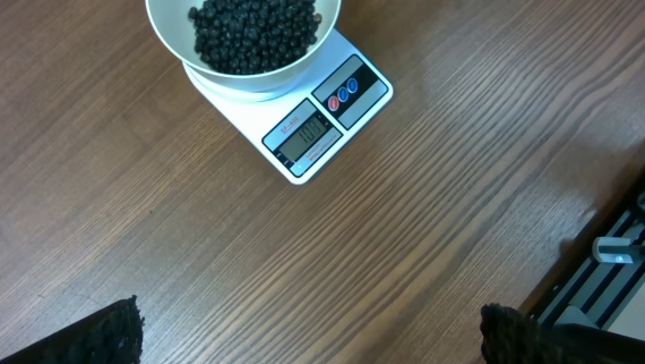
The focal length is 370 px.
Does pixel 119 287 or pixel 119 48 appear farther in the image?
pixel 119 48

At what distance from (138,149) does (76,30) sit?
0.518ft

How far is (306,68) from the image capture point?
1.123 feet

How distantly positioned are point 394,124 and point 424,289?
179 millimetres

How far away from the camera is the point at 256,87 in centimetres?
33.2

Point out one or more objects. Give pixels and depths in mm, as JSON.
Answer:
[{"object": "bean-filled white bowl", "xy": [170, 43], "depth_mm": 305}, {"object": "scale", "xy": [330, 117], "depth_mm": 384}]

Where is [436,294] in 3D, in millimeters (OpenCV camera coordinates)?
(117, 115, 374)

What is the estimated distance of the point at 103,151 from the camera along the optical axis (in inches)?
15.06

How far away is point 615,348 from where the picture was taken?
0.998ft

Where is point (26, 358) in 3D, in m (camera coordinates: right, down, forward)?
(-0.052, 0.031, 0.062)

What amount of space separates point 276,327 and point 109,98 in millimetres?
300

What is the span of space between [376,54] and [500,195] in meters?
0.208

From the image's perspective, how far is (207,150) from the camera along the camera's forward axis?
1.275ft

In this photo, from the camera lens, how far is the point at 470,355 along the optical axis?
1.195 feet

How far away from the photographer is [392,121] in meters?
0.407

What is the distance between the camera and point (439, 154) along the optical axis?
0.402 metres

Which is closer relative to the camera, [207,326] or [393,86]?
[207,326]

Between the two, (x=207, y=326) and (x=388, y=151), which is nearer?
(x=207, y=326)
